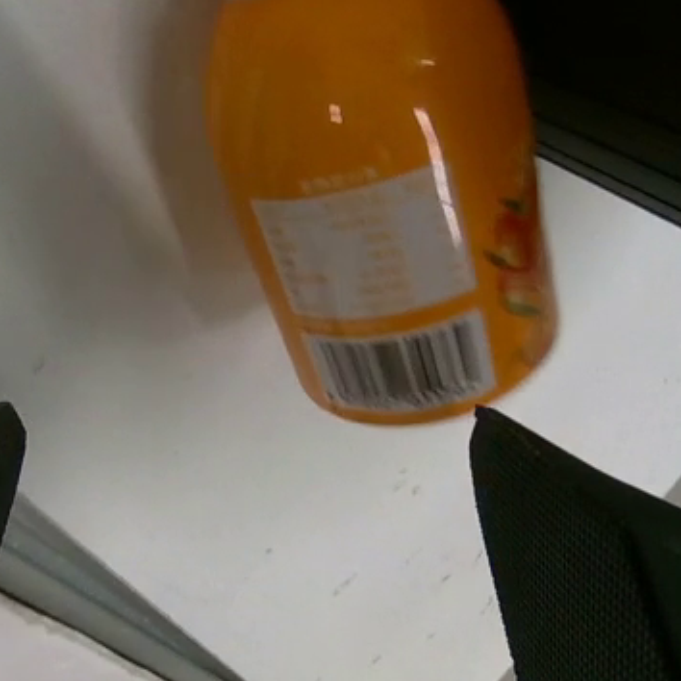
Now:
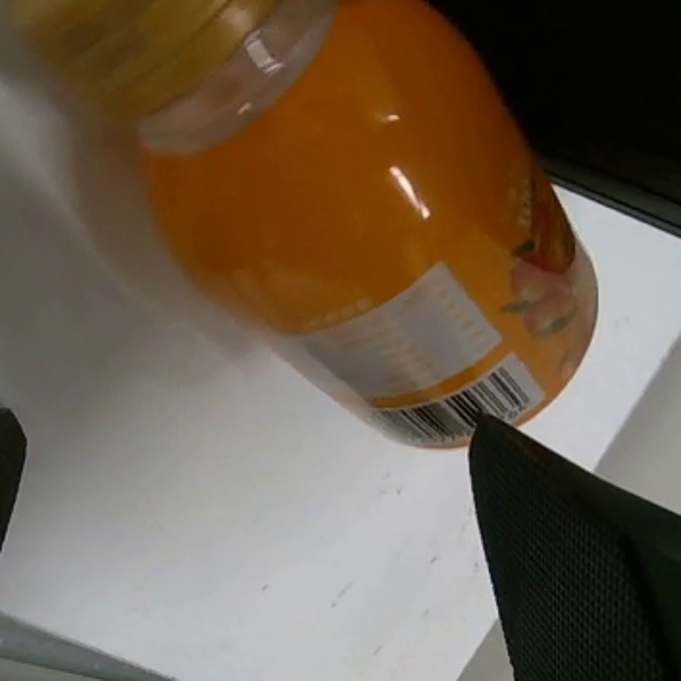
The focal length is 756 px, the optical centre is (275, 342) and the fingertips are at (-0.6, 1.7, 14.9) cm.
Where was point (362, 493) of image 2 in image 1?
[376, 482]
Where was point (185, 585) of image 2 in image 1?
[194, 525]
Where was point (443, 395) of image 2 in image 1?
[405, 331]
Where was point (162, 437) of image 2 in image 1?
[186, 368]
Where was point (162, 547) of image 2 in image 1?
[176, 478]
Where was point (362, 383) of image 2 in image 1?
[337, 288]
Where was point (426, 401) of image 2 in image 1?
[386, 334]
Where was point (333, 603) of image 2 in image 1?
[335, 591]
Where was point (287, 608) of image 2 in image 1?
[289, 582]
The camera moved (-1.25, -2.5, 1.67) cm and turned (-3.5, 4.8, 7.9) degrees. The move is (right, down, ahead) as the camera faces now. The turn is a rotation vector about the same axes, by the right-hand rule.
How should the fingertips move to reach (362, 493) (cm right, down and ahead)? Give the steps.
In image 1: (376, 482)
Lens distortion: small
With the camera's turn undone = (376, 482) rotated by (3.5, -4.8, -7.9) degrees = (326, 423)
Disparity in y = 423 - 493 = -70 px
Pixels from centre = 423 - 342 = 81 px
Depth = (focal length * move down - pixels from centre * move ahead) / disparity = (756 * (-2.5) - 81 * 1.67) / (-70) = (-1890 - 135.27) / (-70) = -2025.27 / (-70) = 28.9 cm
Right of the camera = (x - centre x) * depth / focal length = (362 - 275) * 28.9 / 756 = 3.3 cm
Down from the camera = (y - centre y) * depth / focal length = (493 - 342) * 28.9 / 756 = 5.8 cm
From the fingertips = (right, down, depth) - fingertips = (3.3, 5.8, 28.9) - (-0.6, 1.7, 14.9) = (3.9, 4.1, 14.0) cm
Between the fingers? no
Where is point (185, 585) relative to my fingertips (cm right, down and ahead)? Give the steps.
In image 1: (194, 525)
Lens distortion: small
With the camera's turn undone = (194, 525) rotated by (3.5, -4.8, -7.9) degrees = (154, 492)
Disparity in y = 492 - 585 = -93 px
Pixels from centre = 492 - 342 = 150 px
Depth = (focal length * move down - pixels from centre * move ahead) / disparity = (756 * (-2.5) - 150 * 1.67) / (-93) = (-1890 - 250.5) / (-93) = -2140.5 / (-93) = 23.0 cm
Right of the camera = (x - centre x) * depth / focal length = (185 - 275) * 23.0 / 756 = -2.7 cm
Down from the camera = (y - centre y) * depth / focal length = (585 - 342) * 23.0 / 756 = 7.4 cm
From the fingertips = (right, down, depth) - fingertips = (-2.7, 7.4, 23.0) - (-0.6, 1.7, 14.9) = (-2.1, 5.7, 8.1) cm
Between the fingers? no
